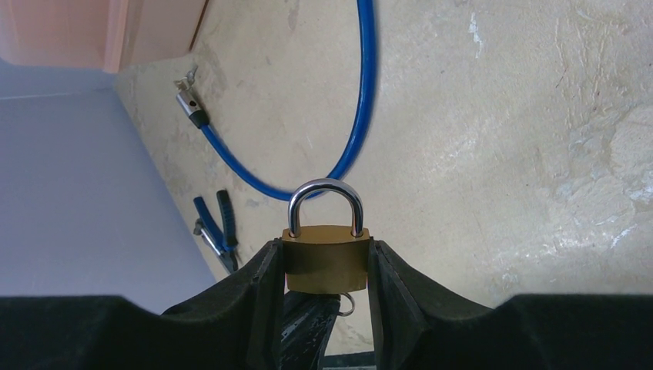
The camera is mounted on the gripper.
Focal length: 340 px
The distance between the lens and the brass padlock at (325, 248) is 5.7 inches.
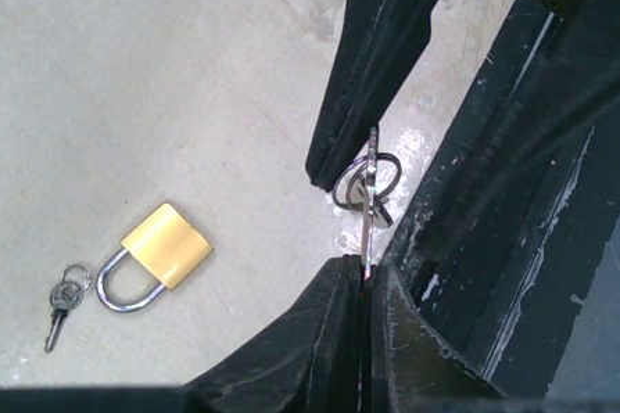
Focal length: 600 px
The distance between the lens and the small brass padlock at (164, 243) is 12.1 inches.
